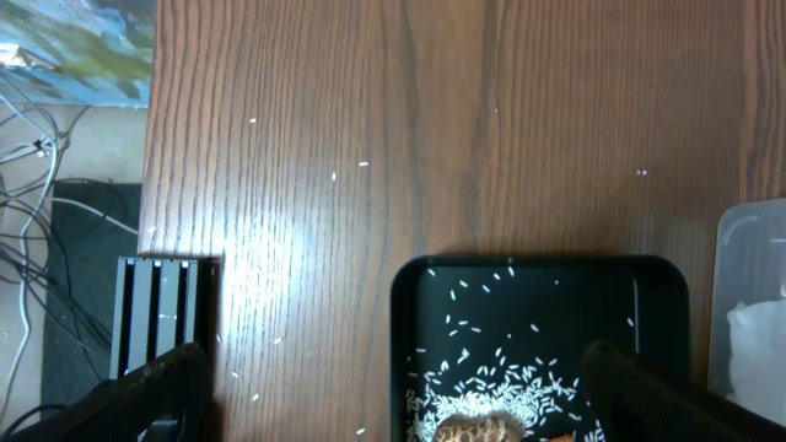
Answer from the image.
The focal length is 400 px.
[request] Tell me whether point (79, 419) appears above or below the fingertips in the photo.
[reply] Below.
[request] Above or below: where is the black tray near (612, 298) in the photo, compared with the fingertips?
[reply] Above.
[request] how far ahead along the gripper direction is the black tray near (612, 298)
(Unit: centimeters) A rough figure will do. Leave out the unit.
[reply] 16
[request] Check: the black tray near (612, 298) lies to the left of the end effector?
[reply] No.
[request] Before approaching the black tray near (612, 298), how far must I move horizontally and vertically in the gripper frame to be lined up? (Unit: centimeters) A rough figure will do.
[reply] right by 16, down by 10
